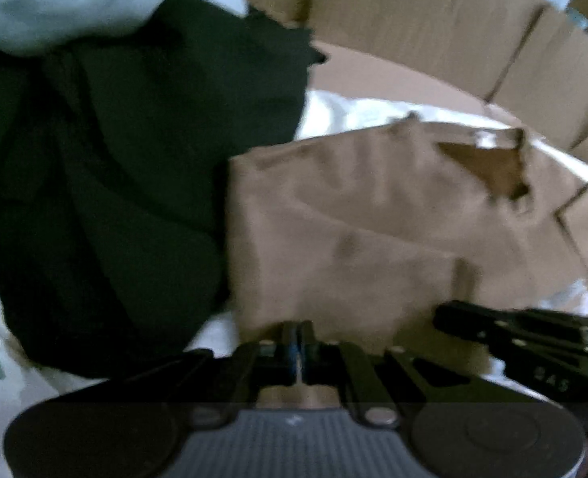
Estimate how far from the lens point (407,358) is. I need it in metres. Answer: Roughly 0.084 m from the viewpoint.
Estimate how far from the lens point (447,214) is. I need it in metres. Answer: Roughly 0.216 m from the viewpoint.
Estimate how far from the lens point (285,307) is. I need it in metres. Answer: Roughly 0.163 m from the viewpoint.
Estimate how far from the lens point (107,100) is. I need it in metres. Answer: Roughly 0.126 m from the viewpoint.
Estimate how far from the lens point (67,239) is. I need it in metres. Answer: Roughly 0.137 m from the viewpoint.
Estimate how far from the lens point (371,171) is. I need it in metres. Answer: Roughly 0.218 m from the viewpoint.
